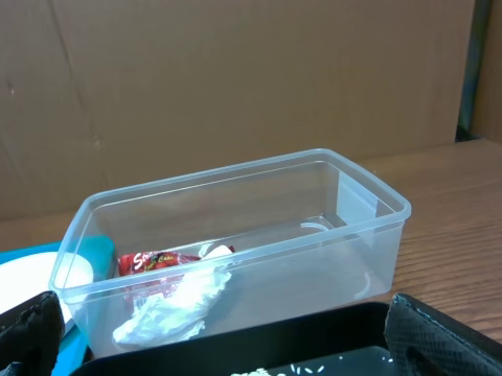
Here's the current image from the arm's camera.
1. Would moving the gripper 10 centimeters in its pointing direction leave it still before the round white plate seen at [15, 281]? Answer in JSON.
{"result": true}
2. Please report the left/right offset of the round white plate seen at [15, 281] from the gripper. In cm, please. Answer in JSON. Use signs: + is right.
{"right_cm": -26.2}
